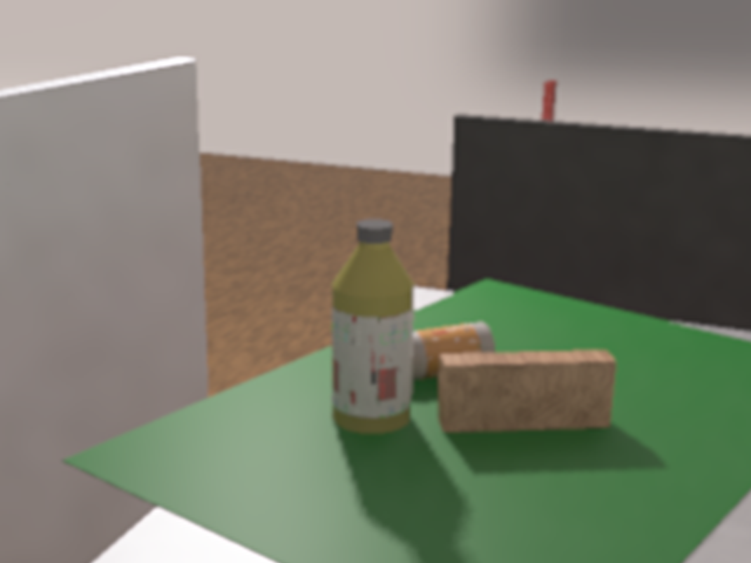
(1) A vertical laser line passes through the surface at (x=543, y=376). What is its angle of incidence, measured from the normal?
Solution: approx. 89 deg
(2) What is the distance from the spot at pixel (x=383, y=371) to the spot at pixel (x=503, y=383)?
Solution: approx. 0.102 m
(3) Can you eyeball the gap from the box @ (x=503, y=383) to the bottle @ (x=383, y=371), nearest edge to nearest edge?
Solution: approx. 0.024 m
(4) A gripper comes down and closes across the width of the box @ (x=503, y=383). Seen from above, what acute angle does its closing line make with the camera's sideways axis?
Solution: approx. 83 deg
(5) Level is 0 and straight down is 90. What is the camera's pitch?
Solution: approx. 18 deg
